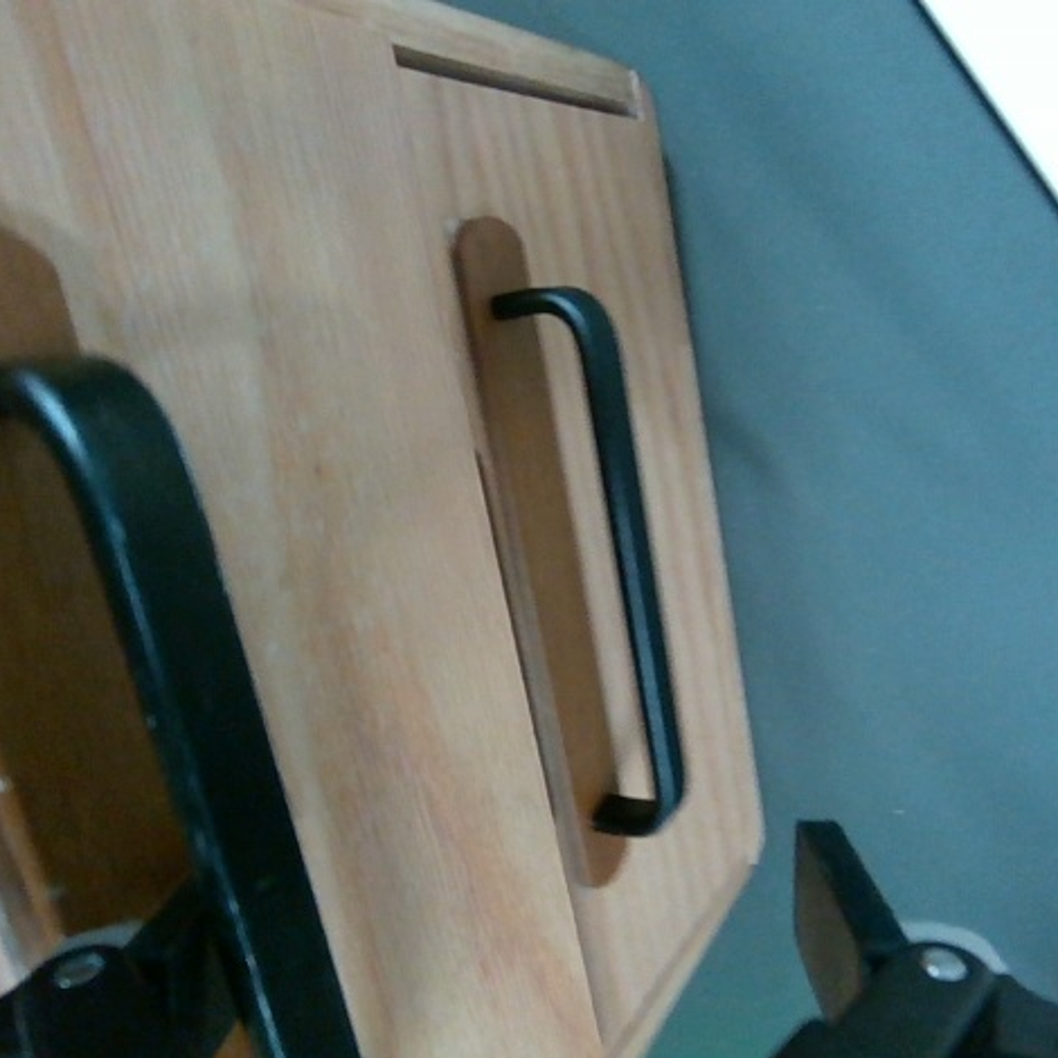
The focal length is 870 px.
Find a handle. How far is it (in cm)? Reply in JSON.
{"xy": [106, 428], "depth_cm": 9.7}
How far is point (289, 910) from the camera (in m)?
0.12
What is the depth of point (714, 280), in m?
0.35
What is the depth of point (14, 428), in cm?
12.3
